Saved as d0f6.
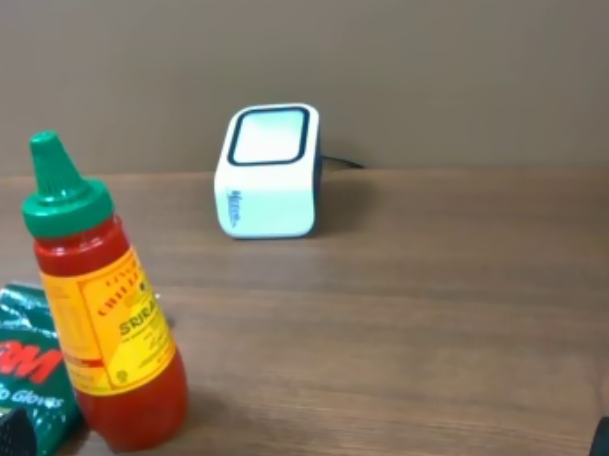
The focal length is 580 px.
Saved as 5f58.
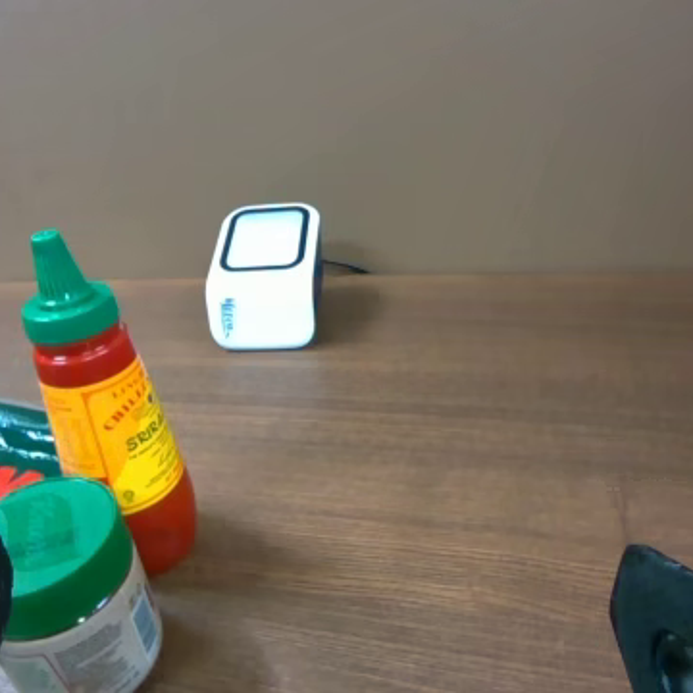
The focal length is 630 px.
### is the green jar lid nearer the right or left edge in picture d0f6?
left

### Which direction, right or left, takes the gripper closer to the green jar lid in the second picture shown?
left

